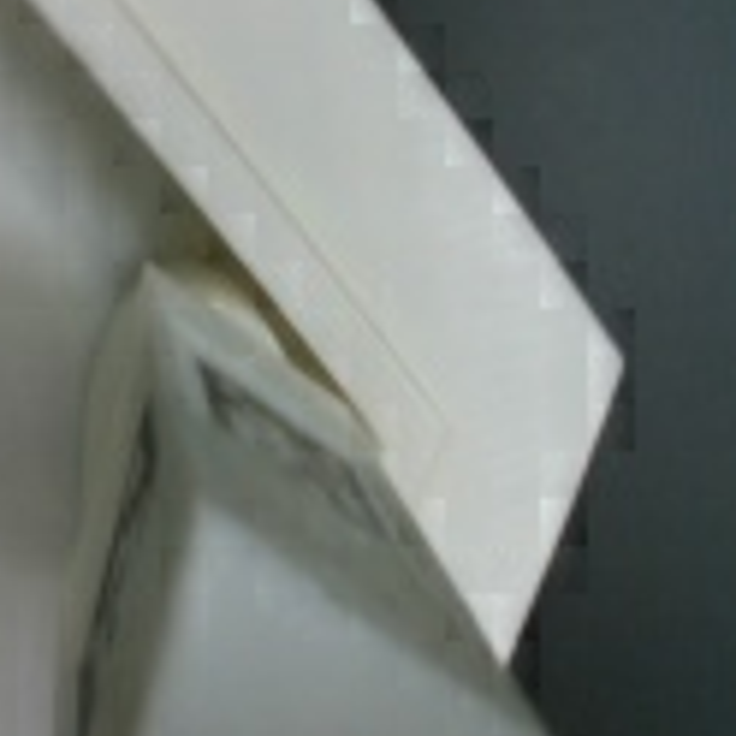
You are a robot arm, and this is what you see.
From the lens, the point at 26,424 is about 0.144 m away.
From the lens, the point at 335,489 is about 0.092 m away.
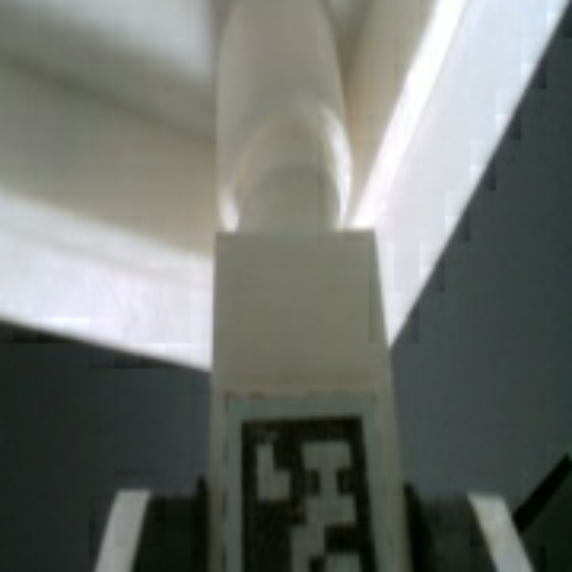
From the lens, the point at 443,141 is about 0.119 m away.
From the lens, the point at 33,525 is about 0.244 m away.
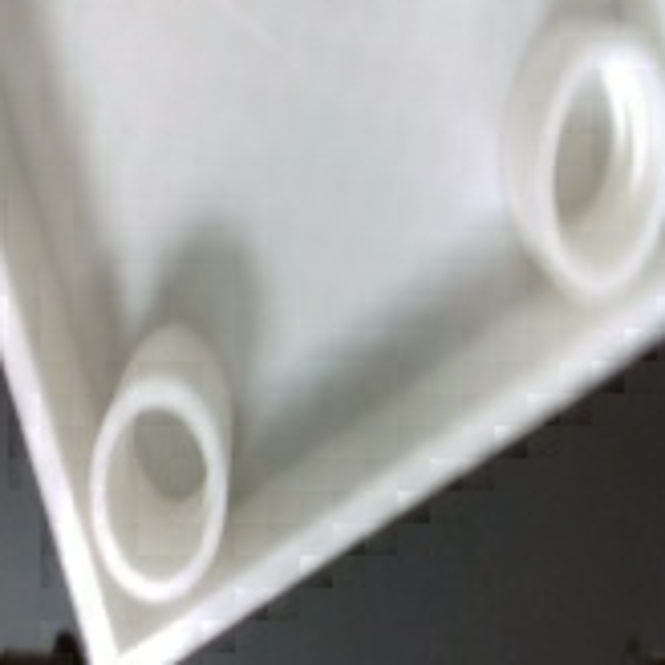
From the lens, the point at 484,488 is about 0.193 m away.
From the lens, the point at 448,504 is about 0.192 m away.
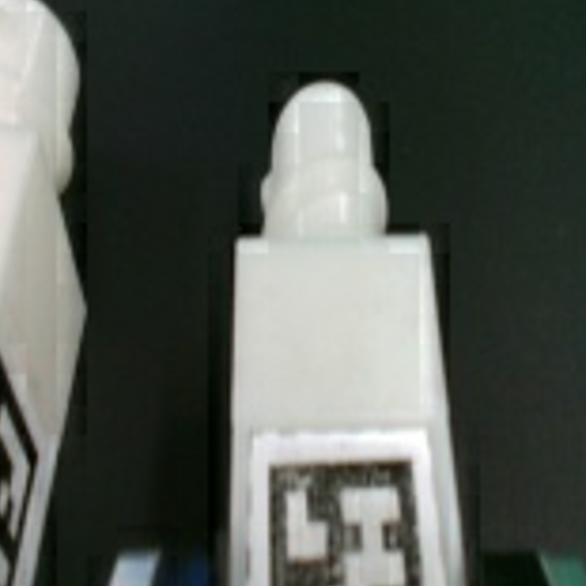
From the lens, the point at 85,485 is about 0.109 m away.
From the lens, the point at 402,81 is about 0.147 m away.
